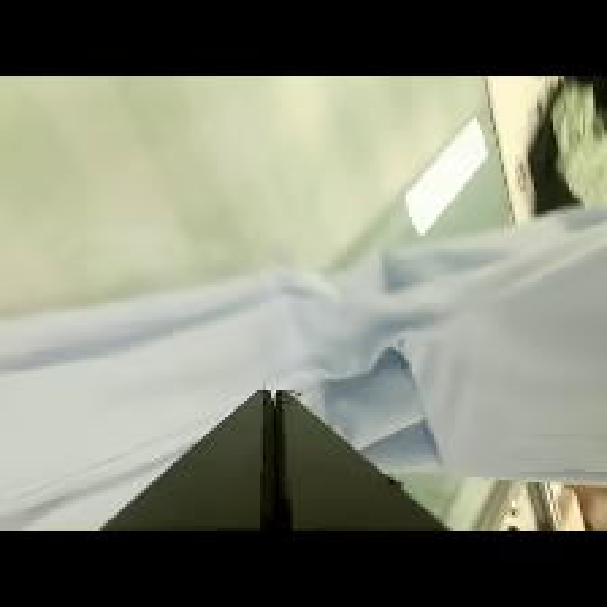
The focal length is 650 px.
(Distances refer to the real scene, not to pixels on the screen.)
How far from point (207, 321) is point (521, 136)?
46.5 centimetres

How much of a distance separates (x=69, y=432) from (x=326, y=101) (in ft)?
0.821

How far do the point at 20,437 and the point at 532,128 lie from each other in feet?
1.994

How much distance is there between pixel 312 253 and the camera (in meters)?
0.405

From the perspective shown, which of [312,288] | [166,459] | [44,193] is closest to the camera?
[44,193]

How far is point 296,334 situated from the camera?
396 millimetres

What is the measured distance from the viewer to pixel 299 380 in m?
0.398

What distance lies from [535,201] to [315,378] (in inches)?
16.09

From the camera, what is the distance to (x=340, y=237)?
0.427 metres

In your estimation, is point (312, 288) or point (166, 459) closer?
point (166, 459)

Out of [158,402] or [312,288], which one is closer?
[158,402]

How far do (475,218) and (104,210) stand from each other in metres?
0.390

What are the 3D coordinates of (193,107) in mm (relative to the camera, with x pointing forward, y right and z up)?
(320, -44, 102)

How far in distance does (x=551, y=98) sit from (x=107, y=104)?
23.44 inches

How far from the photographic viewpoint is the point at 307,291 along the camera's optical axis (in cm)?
40.1

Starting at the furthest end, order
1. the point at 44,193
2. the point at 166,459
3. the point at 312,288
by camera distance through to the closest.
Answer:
the point at 312,288, the point at 166,459, the point at 44,193

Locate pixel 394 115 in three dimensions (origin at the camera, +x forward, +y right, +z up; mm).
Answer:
(468, 80, 143)

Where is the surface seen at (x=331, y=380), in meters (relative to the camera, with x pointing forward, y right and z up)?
(0.415, 0.031, -0.043)

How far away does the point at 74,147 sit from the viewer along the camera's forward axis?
27.2 centimetres

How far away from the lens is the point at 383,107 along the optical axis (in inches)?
17.98

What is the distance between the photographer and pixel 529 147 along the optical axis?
2.228 feet

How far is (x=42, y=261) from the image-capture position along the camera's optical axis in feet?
0.874

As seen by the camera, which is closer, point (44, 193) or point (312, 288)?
point (44, 193)
